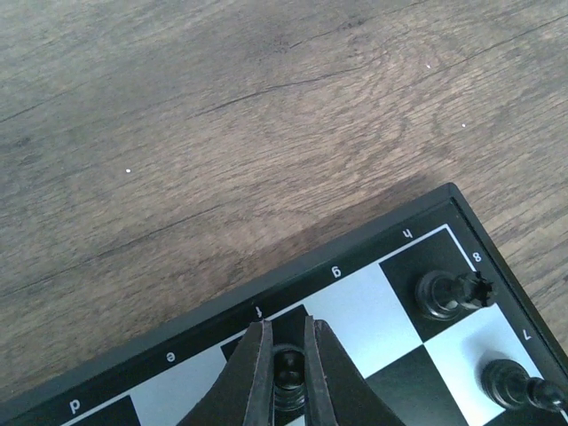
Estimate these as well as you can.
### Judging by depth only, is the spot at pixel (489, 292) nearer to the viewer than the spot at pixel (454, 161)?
yep

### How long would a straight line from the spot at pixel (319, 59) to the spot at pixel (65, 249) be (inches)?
5.7 inches

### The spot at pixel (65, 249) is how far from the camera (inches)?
5.5 inches

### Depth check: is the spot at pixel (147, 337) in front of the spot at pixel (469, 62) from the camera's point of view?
yep

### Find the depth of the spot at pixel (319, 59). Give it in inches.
6.8 inches

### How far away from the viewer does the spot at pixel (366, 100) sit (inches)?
6.6 inches

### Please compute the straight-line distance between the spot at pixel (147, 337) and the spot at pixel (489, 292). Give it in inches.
4.3 inches

